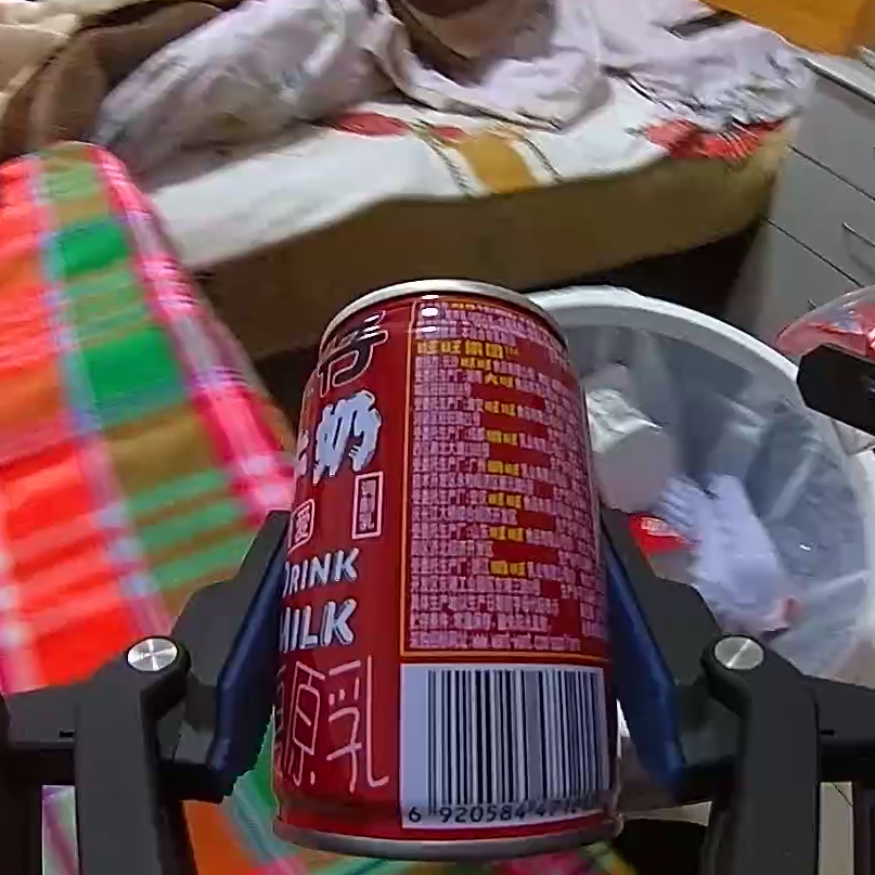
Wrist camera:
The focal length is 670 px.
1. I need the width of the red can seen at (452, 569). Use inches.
Approx. 1.8 in.
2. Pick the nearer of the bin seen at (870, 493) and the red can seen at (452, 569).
The red can.
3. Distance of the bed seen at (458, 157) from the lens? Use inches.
Approx. 29.6 in.
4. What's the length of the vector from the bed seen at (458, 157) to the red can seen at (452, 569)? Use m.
Approx. 0.714 m.
